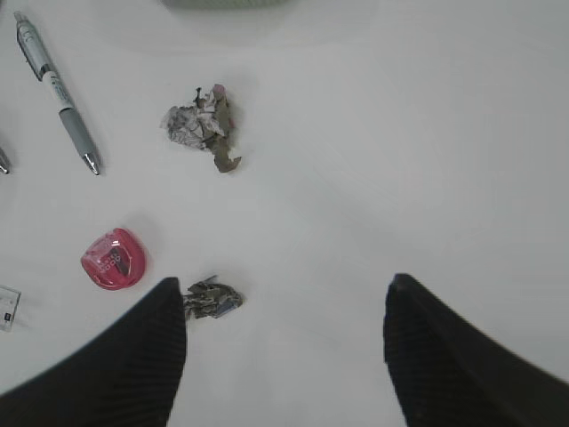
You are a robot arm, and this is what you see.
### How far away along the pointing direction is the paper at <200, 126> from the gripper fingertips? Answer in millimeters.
approx. 215 millimeters

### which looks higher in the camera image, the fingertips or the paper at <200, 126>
the paper at <200, 126>

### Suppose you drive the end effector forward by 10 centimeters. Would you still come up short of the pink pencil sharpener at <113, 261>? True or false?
true

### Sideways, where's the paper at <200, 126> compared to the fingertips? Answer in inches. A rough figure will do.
left 2 inches

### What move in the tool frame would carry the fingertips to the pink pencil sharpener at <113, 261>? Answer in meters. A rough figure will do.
left 0.12 meters, down 0.10 meters, forward 0.17 meters

